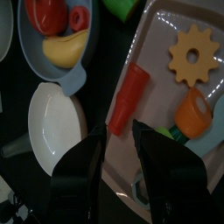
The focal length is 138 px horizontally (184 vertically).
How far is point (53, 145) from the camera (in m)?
0.266
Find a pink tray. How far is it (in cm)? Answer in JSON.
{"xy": [161, 26], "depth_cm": 19.5}
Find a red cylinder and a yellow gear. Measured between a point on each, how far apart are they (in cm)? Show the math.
Red cylinder: at (131, 99), depth ≈ 19.1 cm
Yellow gear: at (192, 54), depth ≈ 18.5 cm
Gap in the image plane ≈ 9.4 cm
Depth gap = 19.1 - 18.5 = 0.6 cm
Straight-line distance = √(gap in the image plane² + depth gap²) = √(9.4² + 0.6²) = 9.4 cm
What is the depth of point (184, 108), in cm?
17.0
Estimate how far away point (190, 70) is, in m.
0.181
